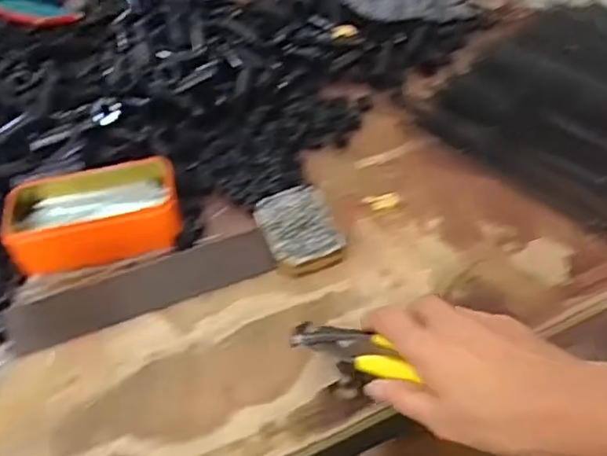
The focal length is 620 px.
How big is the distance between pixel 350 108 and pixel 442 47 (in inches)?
6.18

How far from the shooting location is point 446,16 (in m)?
0.75

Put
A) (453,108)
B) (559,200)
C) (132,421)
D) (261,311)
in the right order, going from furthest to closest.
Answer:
1. (453,108)
2. (559,200)
3. (261,311)
4. (132,421)

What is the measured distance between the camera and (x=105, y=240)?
0.54m

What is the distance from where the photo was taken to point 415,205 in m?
0.56

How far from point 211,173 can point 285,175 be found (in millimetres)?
72

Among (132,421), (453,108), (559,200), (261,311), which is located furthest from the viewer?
(453,108)

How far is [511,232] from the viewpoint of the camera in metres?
0.53

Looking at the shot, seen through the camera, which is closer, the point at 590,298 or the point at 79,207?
the point at 590,298

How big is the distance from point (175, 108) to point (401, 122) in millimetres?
235

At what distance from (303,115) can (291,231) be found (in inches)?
6.72

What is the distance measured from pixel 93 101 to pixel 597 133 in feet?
1.57

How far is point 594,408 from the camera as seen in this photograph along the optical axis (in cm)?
29.9

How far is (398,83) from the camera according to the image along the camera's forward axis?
0.70m

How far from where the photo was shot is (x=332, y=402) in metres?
0.43

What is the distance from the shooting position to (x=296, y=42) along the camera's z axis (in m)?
0.73

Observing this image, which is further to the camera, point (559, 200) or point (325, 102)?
point (325, 102)

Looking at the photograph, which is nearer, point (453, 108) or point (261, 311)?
point (261, 311)

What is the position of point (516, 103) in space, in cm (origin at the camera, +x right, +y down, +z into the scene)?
(21.1, -12.4, 61.3)

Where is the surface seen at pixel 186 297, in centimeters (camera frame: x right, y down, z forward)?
(-9.6, 5.7, 50.6)

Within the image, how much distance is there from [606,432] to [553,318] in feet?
0.59

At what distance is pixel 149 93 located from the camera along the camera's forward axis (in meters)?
0.62

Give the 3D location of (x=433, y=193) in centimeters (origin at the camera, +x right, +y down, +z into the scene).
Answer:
(11.9, -3.1, 56.8)
